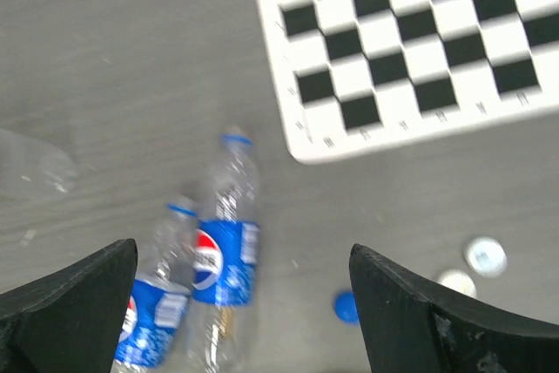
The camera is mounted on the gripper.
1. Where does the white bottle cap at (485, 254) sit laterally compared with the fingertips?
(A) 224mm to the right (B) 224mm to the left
A
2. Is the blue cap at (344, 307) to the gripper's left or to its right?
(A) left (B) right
B
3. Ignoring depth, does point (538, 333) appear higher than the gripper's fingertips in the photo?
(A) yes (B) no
B
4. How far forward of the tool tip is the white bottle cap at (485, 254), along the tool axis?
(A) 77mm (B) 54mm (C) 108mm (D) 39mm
C
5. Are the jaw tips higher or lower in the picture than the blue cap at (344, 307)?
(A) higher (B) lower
A
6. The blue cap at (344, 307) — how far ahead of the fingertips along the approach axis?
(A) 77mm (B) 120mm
A
